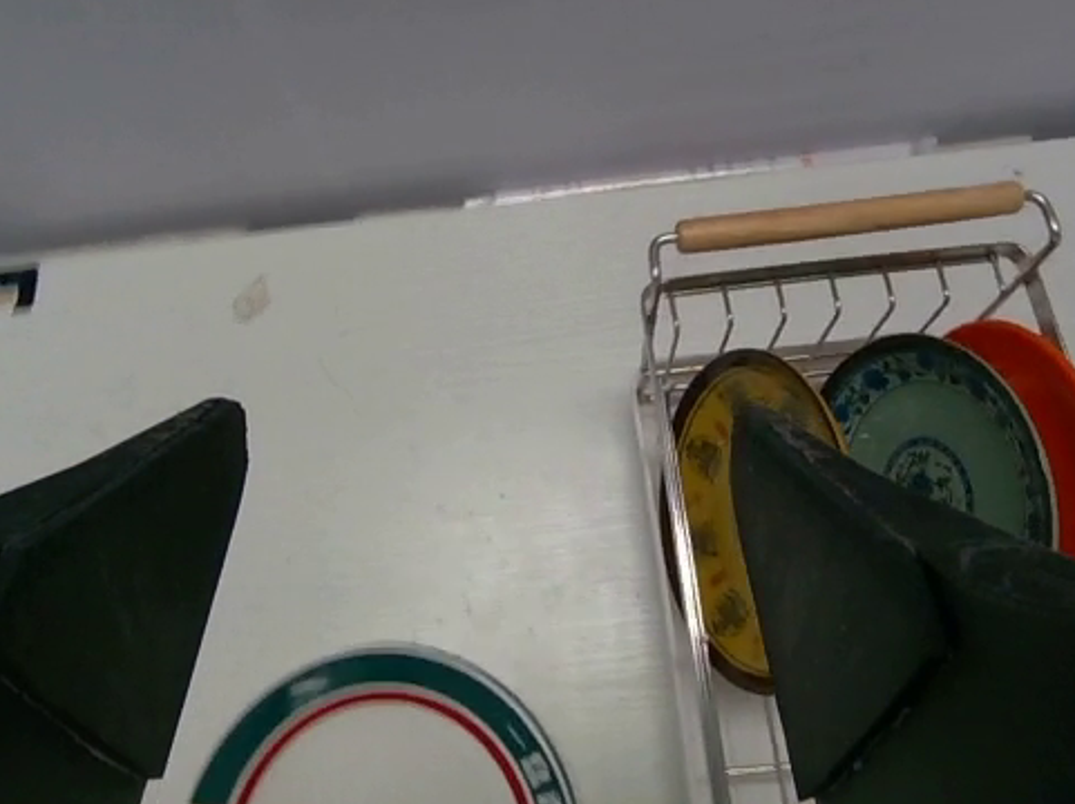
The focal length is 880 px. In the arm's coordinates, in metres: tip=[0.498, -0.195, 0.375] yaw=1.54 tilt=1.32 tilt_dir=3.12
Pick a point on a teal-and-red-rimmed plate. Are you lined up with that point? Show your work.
Teal-and-red-rimmed plate: pixel (385, 744)
Spot straight below the gripper: (536, 634)
Error right in the image ≈ -0.080 m
Error up in the image ≈ -0.055 m
Image right, in the arm's axes = (cos(yaw), sin(yaw)) = (cos(1.54), sin(1.54)) = (0.031, 1.000)
Image up, in the arm's axes = (-sin(yaw), cos(yaw)) = (-1.000, 0.031)
Move = error right × image right + error up × image up = -0.080 × (0.031, 1.000) + (-0.055) × (-1.000, 0.031) = (0.053, -0.082) m
Target = tip + move = (0.498, -0.195) + (0.053, -0.082) = (0.551, -0.277) m
Distance to move = √(0.053² + (-0.082)²) = 0.098 m
Lined up (within 0.02 m)? 0.098 ≥ 0.02, so no
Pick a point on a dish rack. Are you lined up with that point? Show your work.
Dish rack: pixel (812, 313)
Spot straight below the gripper: (536, 634)
Error right in the image ≈ 0.168 m
Error up in the image ≈ 0.183 m
Image right, in the arm's axes = (cos(yaw), sin(yaw)) = (cos(1.54), sin(1.54)) = (0.031, 1.000)
Image up, in the arm's axes = (-sin(yaw), cos(yaw)) = (-1.000, 0.031)
Move = error right × image right + error up × image up = 0.168 × (0.031, 1.000) + 0.183 × (-1.000, 0.031) = (-0.178, 0.174) m
Target = tip + move = (0.498, -0.195) + (-0.178, 0.174) = (0.320, -0.021) m
Distance to move = √((-0.178)² + 0.174²) = 0.249 m
Lined up (within 0.02 m)? 0.249 ≥ 0.02, so no
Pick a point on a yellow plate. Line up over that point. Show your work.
Yellow plate: pixel (738, 376)
Spot straight below the gripper: (536, 634)
Error right in the image ≈ 0.098 m
Error up in the image ≈ 0.104 m
Image right, in the arm's axes = (cos(yaw), sin(yaw)) = (cos(1.54), sin(1.54)) = (0.031, 1.000)
Image up, in the arm's axes = (-sin(yaw), cos(yaw)) = (-1.000, 0.031)
Move = error right × image right + error up × image up = 0.098 × (0.031, 1.000) + 0.104 × (-1.000, 0.031) = (-0.101, 0.101) m
Target = tip + move = (0.498, -0.195) + (-0.101, 0.101) = (0.397, -0.094) m
Distance to move = √((-0.101)² + 0.101²) = 0.143 m
Lined up already (within 0.02 m)? 0.143 ≥ 0.02, so no
